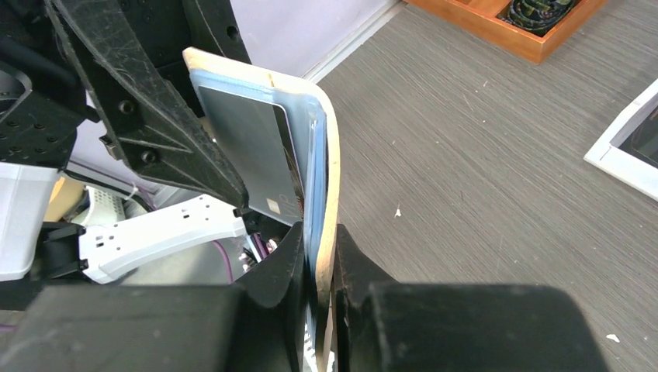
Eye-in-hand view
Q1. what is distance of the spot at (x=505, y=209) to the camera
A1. Relative to the camera, the spot at (x=505, y=209) sits at a depth of 44.7 cm.

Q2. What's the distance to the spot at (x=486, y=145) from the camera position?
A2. The camera is separated from the spot at (x=486, y=145) by 48.7 cm.

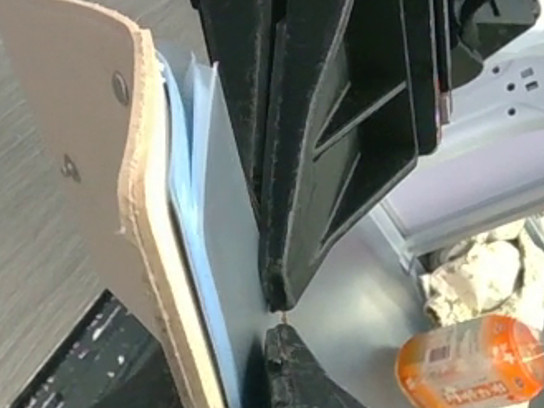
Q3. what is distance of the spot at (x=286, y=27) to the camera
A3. Relative to the camera, the spot at (x=286, y=27) sits at a depth of 17.1 cm.

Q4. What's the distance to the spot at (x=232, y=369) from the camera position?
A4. The camera is separated from the spot at (x=232, y=369) by 10.0 cm.

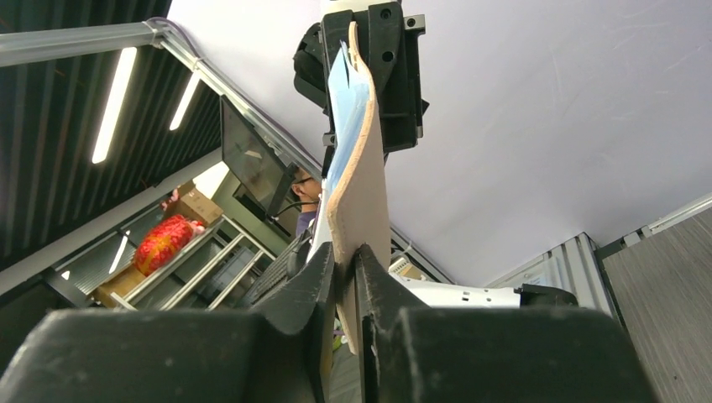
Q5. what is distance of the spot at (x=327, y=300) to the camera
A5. Relative to the camera, the spot at (x=327, y=300) sits at a depth of 9.7 cm.

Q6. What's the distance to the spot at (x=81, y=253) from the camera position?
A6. The camera is separated from the spot at (x=81, y=253) by 357.1 cm.

